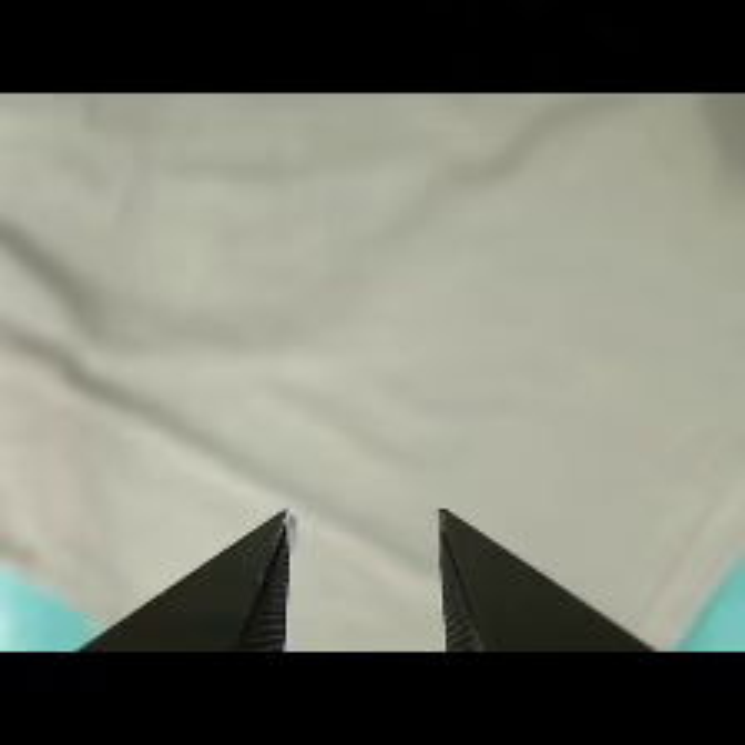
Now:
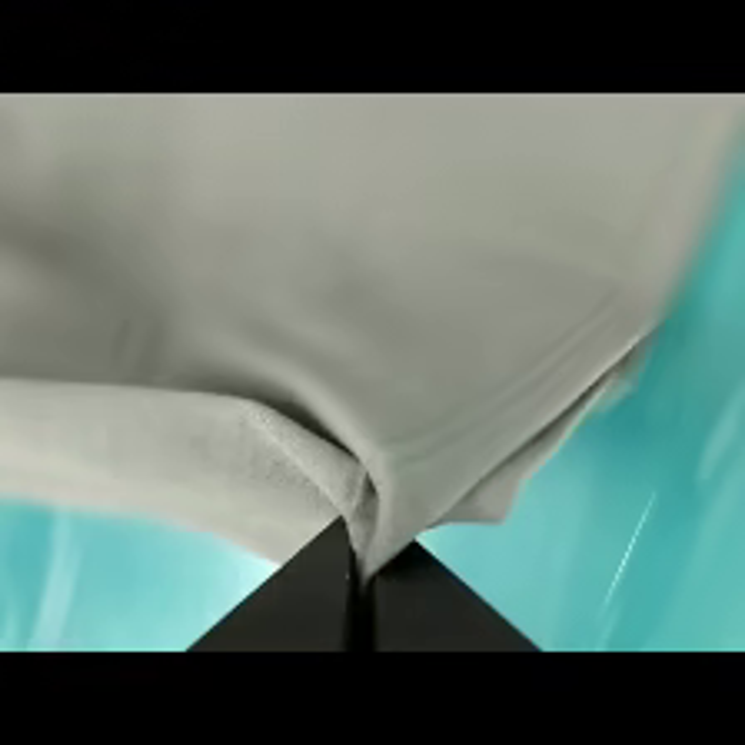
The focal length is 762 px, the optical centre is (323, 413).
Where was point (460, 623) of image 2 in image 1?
on the gripper
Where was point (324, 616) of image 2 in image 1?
on the gripper
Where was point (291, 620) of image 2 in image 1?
on the gripper
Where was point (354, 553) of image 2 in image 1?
on the gripper
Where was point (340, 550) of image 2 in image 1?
on the gripper
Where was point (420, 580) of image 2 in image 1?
on the gripper
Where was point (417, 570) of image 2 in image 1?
on the gripper
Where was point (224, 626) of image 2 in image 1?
on the gripper
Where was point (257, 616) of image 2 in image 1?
on the gripper
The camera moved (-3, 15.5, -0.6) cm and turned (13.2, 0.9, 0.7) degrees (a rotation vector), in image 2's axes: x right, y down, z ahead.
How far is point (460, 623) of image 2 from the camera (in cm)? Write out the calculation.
Match in image 1: it moves with the camera, so can't triangulate
Depth by eye ≈ 11.1 cm
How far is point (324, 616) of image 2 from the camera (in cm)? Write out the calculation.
Match in image 1: it moves with the camera, so can't triangulate
Depth by eye ≈ 11.5 cm
